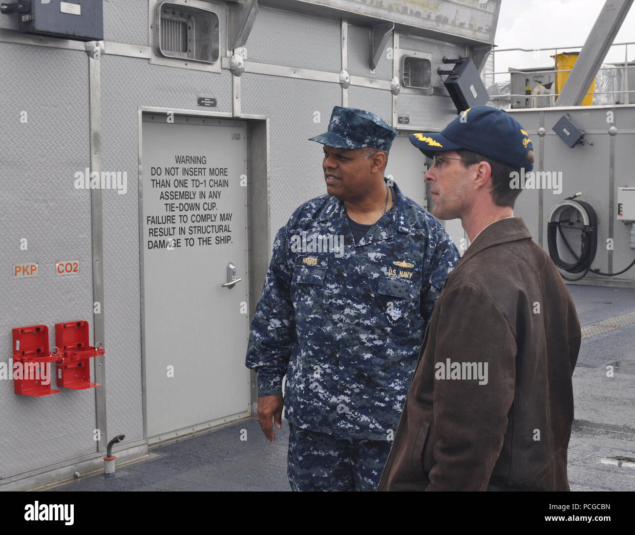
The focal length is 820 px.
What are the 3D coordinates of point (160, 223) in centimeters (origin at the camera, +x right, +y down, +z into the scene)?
(-117, -33, 612)

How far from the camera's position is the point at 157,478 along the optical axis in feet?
18.0

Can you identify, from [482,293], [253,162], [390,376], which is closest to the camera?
[482,293]

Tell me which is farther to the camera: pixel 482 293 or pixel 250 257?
pixel 250 257

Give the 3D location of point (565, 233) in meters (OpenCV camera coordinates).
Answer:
(4.81, -0.67, 15.87)

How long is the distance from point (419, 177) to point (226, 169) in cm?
269

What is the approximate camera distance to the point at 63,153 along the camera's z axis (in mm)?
5227

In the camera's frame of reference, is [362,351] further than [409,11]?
No

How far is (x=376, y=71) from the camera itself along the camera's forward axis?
7578mm

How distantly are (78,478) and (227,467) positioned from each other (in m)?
1.00

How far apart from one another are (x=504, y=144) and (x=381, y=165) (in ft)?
4.72

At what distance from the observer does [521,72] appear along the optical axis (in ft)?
57.4

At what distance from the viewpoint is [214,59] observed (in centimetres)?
616

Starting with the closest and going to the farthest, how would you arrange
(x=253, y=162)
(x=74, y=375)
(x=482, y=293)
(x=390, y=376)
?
(x=482, y=293)
(x=390, y=376)
(x=74, y=375)
(x=253, y=162)

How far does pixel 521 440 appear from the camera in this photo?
6.72 feet

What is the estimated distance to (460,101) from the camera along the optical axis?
8.50 meters

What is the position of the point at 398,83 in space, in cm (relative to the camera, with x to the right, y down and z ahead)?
(78, -175, 782)

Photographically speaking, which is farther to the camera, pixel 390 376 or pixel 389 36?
pixel 389 36

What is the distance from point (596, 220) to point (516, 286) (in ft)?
46.3

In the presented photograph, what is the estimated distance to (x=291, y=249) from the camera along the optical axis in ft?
11.7

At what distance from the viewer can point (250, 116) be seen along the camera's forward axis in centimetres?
652

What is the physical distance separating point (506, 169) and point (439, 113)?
21.2 ft

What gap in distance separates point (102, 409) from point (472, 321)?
4097 mm
